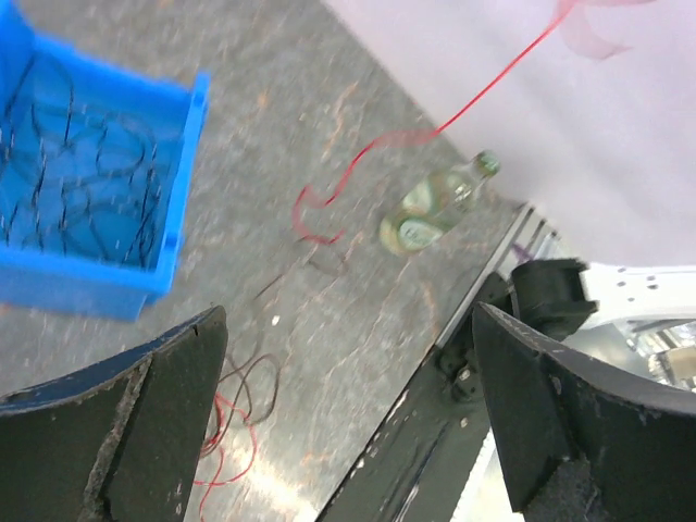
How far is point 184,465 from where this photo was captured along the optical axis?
0.365ft

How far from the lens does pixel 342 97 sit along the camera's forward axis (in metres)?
0.623

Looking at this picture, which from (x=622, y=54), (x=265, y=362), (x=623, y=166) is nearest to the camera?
(x=265, y=362)

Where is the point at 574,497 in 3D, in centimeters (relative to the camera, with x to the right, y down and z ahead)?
(4.3, 4.6, 8.2)

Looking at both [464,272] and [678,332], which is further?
[678,332]

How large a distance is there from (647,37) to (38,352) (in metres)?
0.746

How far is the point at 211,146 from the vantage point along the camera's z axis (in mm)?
471

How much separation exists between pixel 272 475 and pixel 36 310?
230 mm

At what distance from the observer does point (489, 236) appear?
662mm

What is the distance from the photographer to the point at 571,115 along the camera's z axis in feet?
2.103

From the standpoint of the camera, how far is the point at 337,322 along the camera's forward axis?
18.01 inches

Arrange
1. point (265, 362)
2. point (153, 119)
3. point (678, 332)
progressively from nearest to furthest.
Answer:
point (265, 362) < point (153, 119) < point (678, 332)

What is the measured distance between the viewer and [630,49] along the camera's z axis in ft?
1.835

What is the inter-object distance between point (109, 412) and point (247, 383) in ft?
1.050

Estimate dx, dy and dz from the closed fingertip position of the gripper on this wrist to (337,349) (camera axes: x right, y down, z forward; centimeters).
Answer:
(-1.5, 7.2, 29.5)

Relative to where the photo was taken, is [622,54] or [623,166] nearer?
[622,54]

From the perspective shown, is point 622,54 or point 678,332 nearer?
point 622,54

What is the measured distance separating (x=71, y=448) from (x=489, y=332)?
0.354 ft

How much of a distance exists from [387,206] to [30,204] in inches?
15.17

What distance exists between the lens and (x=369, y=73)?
685 mm

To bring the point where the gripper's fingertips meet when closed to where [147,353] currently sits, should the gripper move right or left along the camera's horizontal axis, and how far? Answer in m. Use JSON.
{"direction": "left", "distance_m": 0.046}

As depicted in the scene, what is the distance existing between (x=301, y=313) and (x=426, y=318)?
0.167 metres

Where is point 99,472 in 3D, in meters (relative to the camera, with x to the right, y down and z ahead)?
(-0.045, 0.037, 0.075)

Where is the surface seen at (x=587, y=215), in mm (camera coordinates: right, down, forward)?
(392, -78, 712)

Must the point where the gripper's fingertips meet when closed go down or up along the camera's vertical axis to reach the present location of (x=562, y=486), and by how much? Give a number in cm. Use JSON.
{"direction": "down", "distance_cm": 2.6}

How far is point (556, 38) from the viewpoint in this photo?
0.597 metres

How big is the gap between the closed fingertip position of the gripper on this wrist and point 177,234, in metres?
0.190
